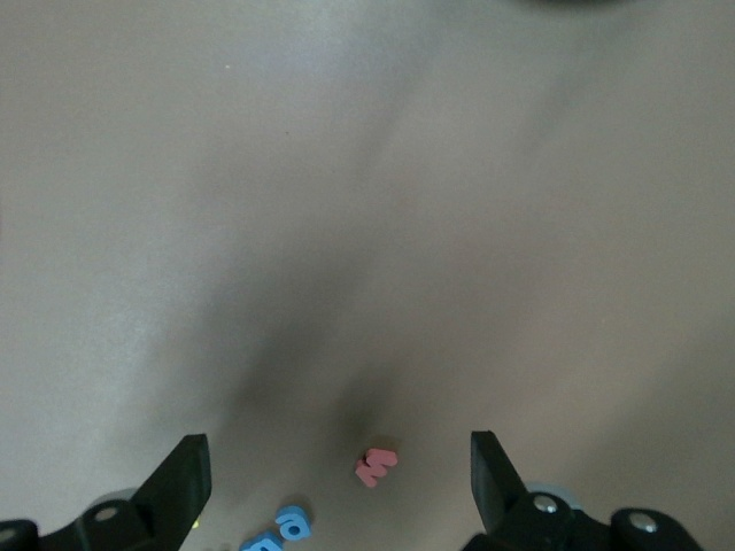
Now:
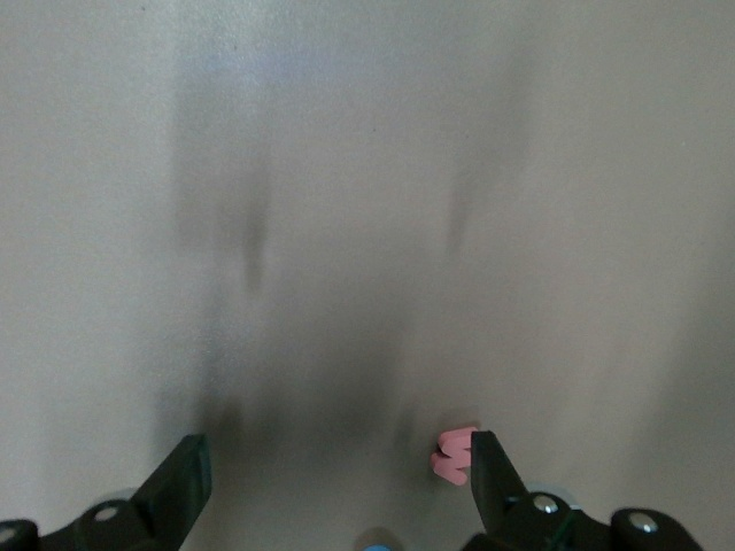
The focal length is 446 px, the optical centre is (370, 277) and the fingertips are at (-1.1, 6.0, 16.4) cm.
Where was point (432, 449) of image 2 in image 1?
[359, 458]
